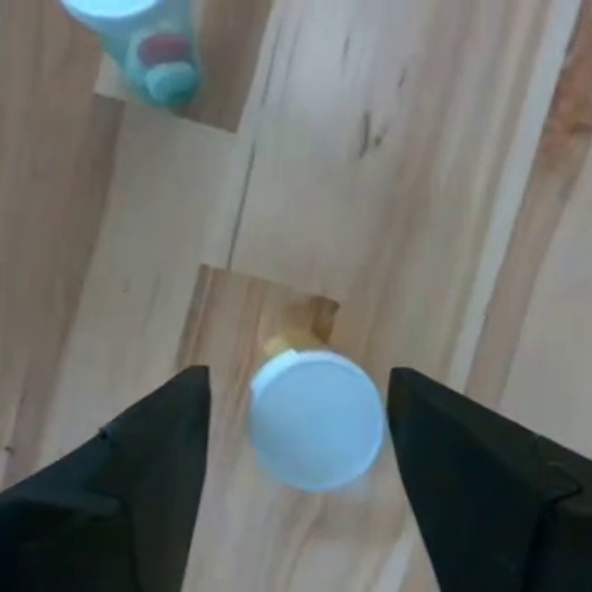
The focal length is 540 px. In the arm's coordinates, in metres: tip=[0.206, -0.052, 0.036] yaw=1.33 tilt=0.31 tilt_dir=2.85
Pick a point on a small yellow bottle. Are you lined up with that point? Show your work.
Small yellow bottle: at (314, 418)
Going straight down, the gripper lands at: (309, 393)
Offset right in the image ≈ 0.001 m
Offset up in the image ≈ -0.003 m
Image right, in the arm's axes = (cos(yaw), sin(yaw)) = (cos(1.33), sin(1.33)) = (0.238, 0.971)
Image up, in the arm's axes = (-sin(yaw), cos(yaw)) = (-0.971, 0.238)
Move = offset right × image right + offset up × image up = 0.001 × (0.238, 0.971) + (-0.003) × (-0.971, 0.238) = (0.003, 0.000) m
New position = tip + move = (0.206, -0.052) + (0.003, 0.000) = (0.209, -0.052) m
Length of the move = √(0.003² + 0.000²) = 0.003 m
Lined up (within 0.02 m)? 0.003 < 0.02, so yes
